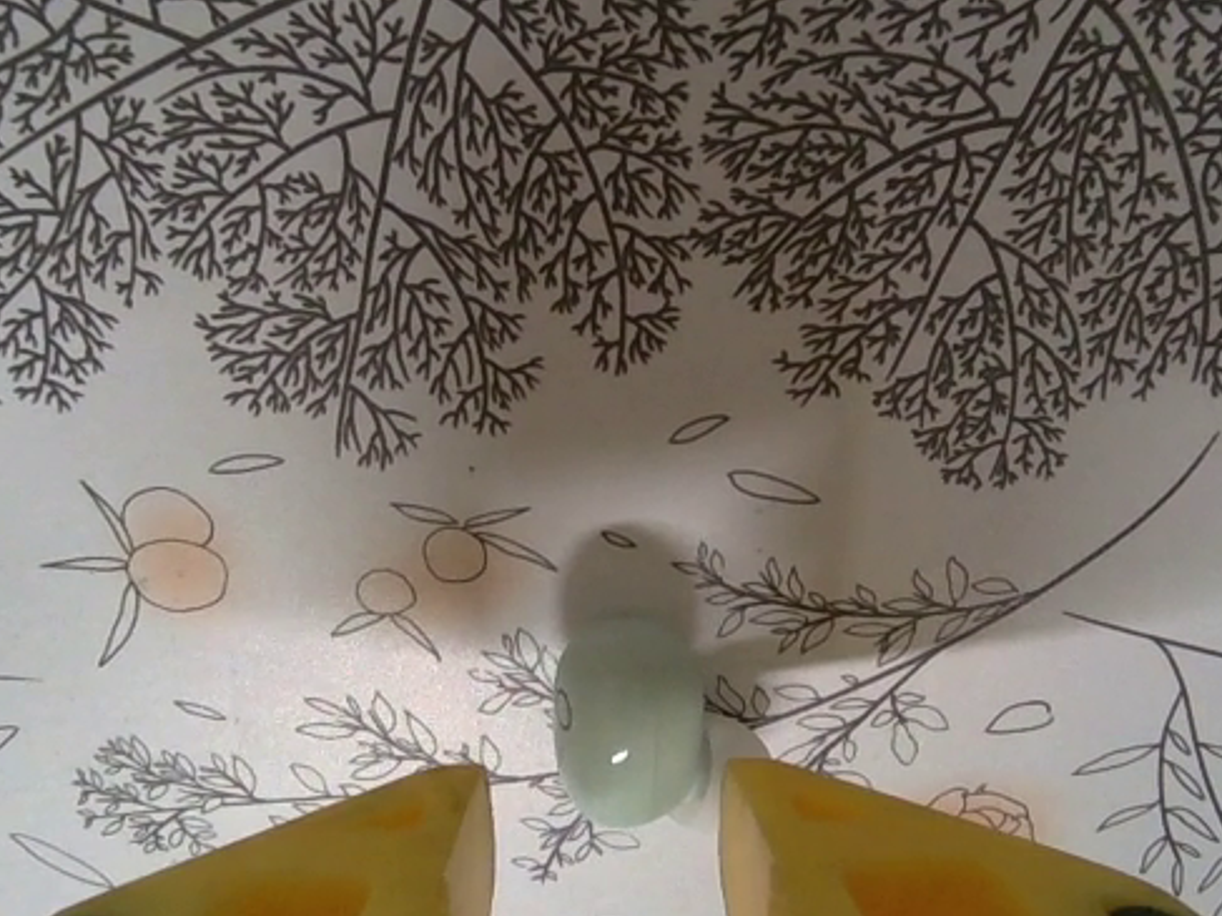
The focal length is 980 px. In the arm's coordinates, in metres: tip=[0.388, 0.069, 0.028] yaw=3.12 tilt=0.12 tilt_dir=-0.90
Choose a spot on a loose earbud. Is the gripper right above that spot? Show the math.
Loose earbud: pixel (631, 739)
Where the gripper would land: (608, 789)
Offset right in the picture: about 0.002 m
Offset up in the picture: about 0.006 m
Picture right, in the arm's axes = (cos(yaw), sin(yaw)) = (cos(3.12), sin(3.12)) = (-1.000, 0.022)
Picture up, in the arm's axes = (-sin(yaw), cos(yaw)) = (-0.022, -1.000)
Move = offset right * picture right + offset up * picture up = 0.002 * (-1.000, 0.022) + 0.006 * (-0.022, -1.000) = (-0.002, -0.006) m
New position = tip + move = (0.388, 0.069) + (-0.002, -0.006) = (0.386, 0.063) m
Length of the move = sqrt((-0.002)^2 + (-0.006)^2) = 0.006 m
Lined up (within 0.02 m)? 0.006 < 0.02, so yes
